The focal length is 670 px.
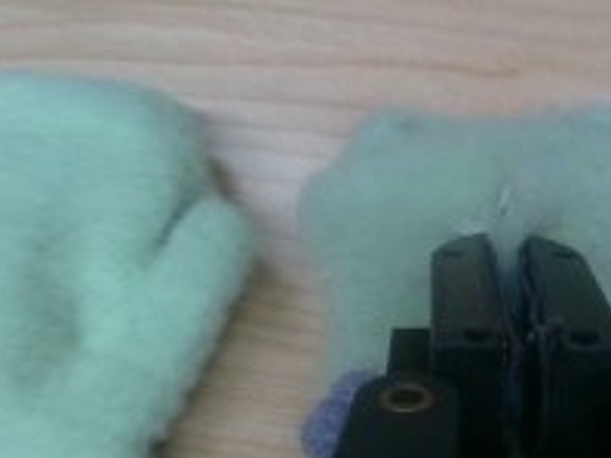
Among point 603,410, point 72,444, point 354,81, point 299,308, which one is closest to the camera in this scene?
point 603,410

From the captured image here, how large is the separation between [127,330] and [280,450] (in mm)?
40

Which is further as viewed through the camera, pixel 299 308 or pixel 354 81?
pixel 354 81

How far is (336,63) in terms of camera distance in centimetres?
18.0

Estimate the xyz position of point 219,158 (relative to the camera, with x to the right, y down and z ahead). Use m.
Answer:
(-0.021, -0.018, 0.177)

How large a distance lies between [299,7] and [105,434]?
120mm

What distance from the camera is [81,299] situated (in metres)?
0.145

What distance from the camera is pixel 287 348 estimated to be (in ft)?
0.503

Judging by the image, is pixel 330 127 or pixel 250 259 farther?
pixel 330 127

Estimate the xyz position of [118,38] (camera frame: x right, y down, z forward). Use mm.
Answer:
(-50, -52, 198)

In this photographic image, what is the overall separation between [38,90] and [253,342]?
73mm

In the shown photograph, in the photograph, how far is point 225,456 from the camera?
0.147m

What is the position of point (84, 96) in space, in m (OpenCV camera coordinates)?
(-0.046, -0.028, 0.157)

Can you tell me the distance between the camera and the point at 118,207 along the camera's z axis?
147 millimetres

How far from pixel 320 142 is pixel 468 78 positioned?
42mm

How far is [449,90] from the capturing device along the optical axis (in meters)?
0.170

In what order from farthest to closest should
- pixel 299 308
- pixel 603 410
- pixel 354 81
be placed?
pixel 354 81 > pixel 299 308 > pixel 603 410

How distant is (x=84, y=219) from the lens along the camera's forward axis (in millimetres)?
147

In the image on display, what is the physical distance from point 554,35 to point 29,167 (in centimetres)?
12.9

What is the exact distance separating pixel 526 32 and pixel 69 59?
12.4 cm

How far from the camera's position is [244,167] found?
0.571ft

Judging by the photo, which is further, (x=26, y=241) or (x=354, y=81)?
(x=354, y=81)

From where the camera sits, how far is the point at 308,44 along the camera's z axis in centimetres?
18.4
